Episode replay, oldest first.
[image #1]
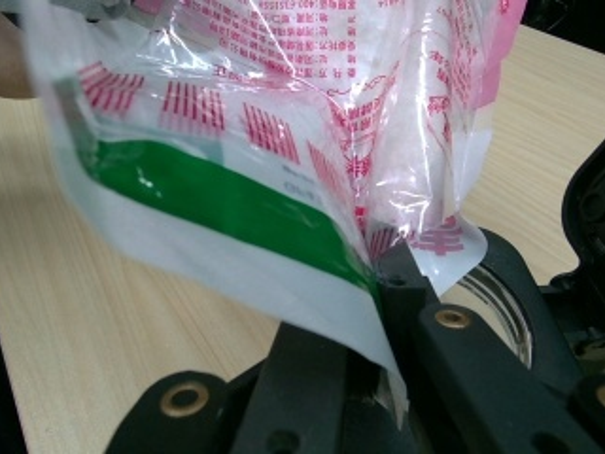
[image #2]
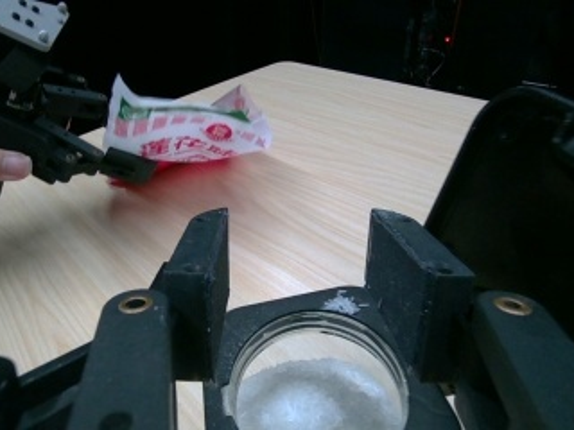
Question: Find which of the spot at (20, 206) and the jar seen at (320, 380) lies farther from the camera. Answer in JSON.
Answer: {"estimate": "spot at (20, 206)"}

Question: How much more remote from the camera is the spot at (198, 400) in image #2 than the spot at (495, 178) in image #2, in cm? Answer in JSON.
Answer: {"estimate_cm": 8.5}

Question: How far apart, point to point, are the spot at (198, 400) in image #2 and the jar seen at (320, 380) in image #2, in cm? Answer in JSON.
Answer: {"estimate_cm": 8.4}

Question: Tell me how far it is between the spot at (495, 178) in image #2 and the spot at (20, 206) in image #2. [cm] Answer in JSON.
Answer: {"estimate_cm": 41.1}

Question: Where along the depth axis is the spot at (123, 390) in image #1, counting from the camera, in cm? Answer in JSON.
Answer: {"estimate_cm": 18.8}

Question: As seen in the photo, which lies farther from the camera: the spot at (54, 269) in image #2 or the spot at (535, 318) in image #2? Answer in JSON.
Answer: {"estimate": "spot at (54, 269) in image #2"}

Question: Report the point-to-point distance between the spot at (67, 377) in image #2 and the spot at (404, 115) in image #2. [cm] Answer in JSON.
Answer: {"estimate_cm": 48.3}

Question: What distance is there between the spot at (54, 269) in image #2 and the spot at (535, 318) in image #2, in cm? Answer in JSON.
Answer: {"estimate_cm": 32.2}

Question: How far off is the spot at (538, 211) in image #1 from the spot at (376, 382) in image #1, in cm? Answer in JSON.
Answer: {"estimate_cm": 24.0}

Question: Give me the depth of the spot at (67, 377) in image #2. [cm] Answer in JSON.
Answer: {"estimate_cm": 6.2}

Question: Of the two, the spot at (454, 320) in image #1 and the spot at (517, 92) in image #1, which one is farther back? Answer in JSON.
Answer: {"estimate": "spot at (517, 92) in image #1"}

